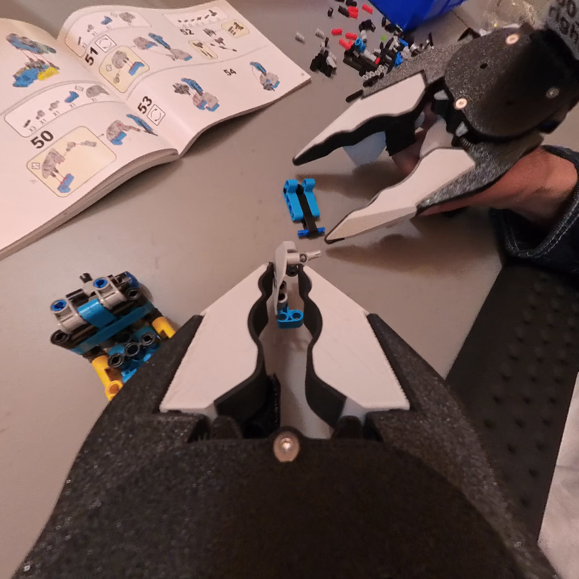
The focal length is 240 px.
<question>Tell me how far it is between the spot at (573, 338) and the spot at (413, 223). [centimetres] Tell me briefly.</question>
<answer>About 18.2 cm apart.</answer>
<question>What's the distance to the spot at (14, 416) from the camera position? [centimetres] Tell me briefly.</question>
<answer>About 12.0 cm from the camera.</answer>
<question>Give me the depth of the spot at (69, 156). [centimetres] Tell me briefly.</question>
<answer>15.1 cm.</answer>
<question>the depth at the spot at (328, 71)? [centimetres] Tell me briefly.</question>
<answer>The depth is 27.2 cm.</answer>
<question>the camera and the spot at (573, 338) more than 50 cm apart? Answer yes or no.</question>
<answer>no</answer>
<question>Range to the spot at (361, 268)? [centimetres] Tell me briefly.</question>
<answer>Looks like 20.9 cm.</answer>
